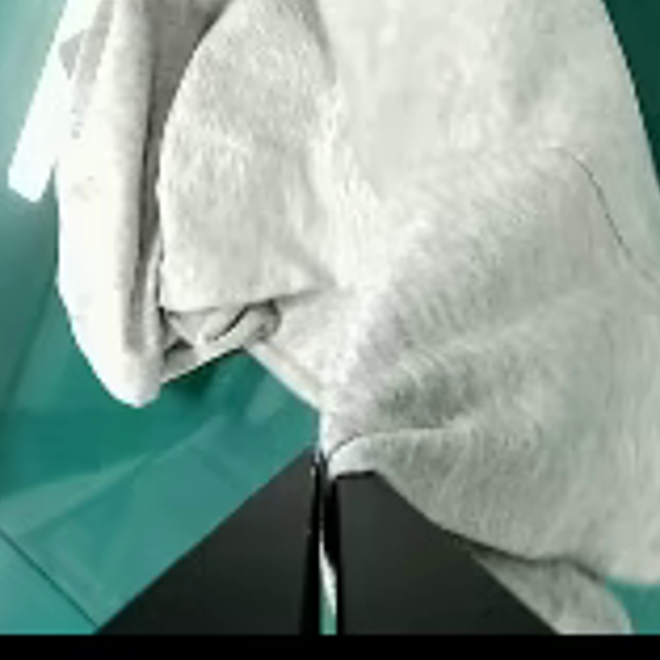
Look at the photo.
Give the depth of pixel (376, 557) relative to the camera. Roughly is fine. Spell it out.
Thirteen centimetres.
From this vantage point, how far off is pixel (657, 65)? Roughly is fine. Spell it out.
Thirty-eight centimetres.
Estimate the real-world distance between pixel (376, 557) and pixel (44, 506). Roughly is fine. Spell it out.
Forty-eight centimetres.
